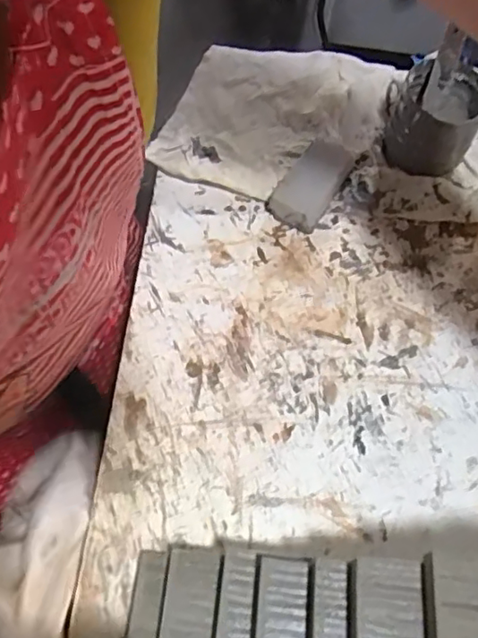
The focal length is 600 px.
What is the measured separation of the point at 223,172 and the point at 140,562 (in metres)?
0.274

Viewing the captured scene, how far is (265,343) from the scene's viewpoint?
0.387m

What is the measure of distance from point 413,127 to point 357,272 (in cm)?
12.2

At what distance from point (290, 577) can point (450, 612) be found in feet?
0.230

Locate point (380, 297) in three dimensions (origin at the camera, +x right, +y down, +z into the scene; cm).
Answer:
(9.8, -1.5, 41.2)

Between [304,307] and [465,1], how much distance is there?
22.4 cm

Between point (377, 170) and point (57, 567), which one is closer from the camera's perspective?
point (57, 567)

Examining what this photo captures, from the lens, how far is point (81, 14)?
0.172m

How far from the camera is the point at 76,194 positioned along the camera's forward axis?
8.07 inches

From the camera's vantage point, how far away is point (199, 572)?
299mm

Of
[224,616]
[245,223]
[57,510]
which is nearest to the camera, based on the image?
[224,616]

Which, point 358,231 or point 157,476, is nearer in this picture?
point 157,476

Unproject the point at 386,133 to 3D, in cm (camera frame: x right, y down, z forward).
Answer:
(12.1, -15.2, 48.6)

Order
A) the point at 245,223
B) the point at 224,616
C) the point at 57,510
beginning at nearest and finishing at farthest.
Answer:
the point at 224,616
the point at 57,510
the point at 245,223

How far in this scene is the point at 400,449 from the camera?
36.0 cm

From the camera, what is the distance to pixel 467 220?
450mm

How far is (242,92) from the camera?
0.504 m

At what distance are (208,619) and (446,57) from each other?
0.418 m

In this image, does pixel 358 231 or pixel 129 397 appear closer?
pixel 129 397

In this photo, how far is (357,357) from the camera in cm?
38.9

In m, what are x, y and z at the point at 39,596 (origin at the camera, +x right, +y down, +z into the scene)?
(-0.091, 0.127, 0.282)

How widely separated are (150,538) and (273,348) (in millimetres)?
134

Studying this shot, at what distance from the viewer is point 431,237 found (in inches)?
17.43
